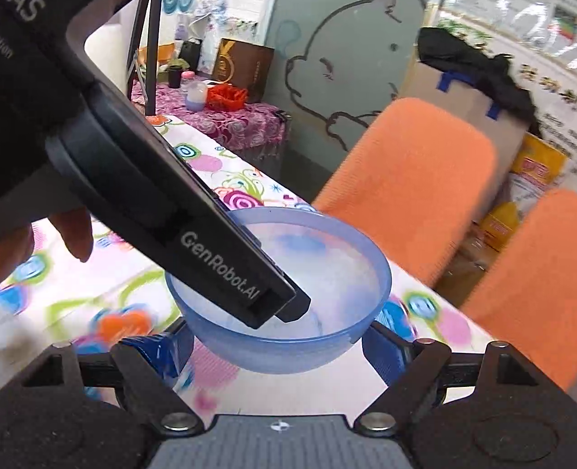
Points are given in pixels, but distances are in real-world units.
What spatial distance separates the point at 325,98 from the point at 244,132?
1.406 ft

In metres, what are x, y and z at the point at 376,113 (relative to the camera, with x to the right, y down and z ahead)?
(0.381, -0.520, 1.359)

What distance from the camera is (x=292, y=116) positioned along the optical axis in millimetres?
1644

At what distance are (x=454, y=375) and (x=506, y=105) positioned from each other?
1.039 meters

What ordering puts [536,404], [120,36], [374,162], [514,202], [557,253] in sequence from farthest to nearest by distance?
[514,202], [374,162], [557,253], [120,36], [536,404]

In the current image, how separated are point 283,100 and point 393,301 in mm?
1496

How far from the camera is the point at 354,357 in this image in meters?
0.295

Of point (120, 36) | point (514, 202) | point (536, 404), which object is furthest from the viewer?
point (514, 202)

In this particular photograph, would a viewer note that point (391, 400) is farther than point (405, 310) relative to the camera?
No

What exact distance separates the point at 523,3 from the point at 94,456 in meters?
1.385

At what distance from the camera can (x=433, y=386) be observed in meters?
0.071

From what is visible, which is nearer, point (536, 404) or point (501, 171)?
point (536, 404)

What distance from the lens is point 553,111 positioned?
0.834 m

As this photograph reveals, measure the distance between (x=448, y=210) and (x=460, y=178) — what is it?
3.20 inches

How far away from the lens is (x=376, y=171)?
850mm

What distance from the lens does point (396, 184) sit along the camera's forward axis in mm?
818

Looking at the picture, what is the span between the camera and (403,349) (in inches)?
3.93

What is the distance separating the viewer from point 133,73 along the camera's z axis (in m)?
0.384

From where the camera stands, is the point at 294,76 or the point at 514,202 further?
the point at 294,76

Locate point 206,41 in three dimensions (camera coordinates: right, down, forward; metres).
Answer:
(-0.516, -1.236, 1.875)

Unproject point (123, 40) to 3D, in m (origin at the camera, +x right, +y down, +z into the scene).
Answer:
(-0.205, -0.244, 0.336)

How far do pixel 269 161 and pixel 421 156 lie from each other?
0.941 meters

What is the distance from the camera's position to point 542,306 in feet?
2.081
